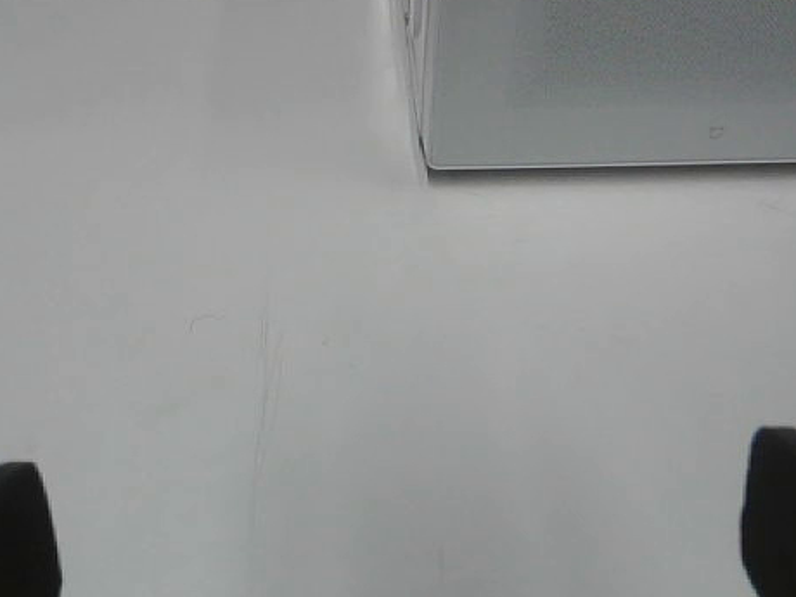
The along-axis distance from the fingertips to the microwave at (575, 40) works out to 0.393 metres.
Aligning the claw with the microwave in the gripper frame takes 0.102 metres right and 0.036 metres up.
